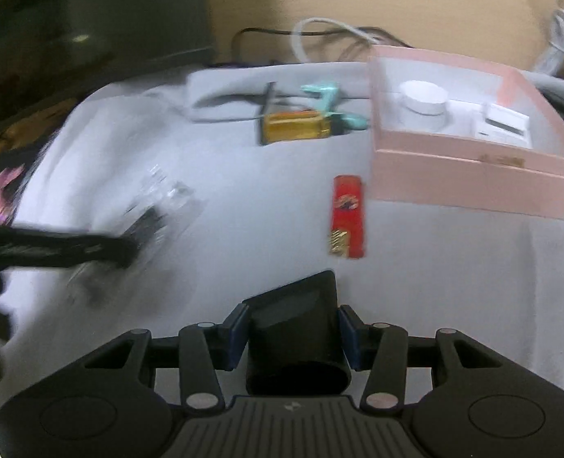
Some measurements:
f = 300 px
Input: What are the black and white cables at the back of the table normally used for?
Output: carrying power or data
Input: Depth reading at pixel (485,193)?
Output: roughly 20.5cm
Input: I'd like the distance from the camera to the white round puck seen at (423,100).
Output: roughly 26.5cm
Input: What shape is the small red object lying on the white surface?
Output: a narrow rectangle
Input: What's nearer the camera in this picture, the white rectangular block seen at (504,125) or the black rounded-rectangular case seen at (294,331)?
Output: the black rounded-rectangular case
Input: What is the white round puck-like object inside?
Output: a pink box
